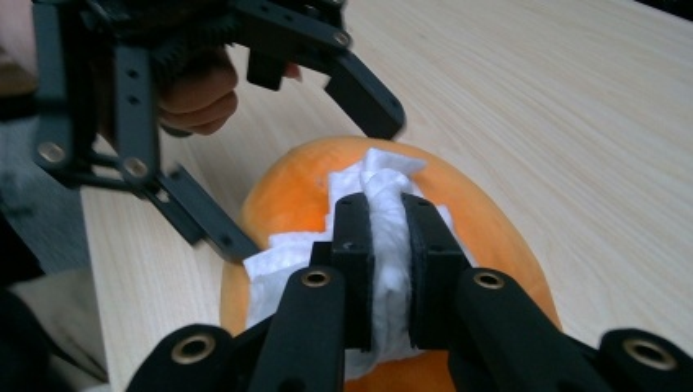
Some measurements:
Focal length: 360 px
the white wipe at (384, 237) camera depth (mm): 86
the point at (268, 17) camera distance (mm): 145
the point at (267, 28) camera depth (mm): 147
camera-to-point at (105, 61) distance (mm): 130
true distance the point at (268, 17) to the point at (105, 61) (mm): 64
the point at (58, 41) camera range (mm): 112
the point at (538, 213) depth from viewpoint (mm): 233
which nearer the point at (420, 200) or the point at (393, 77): point at (420, 200)
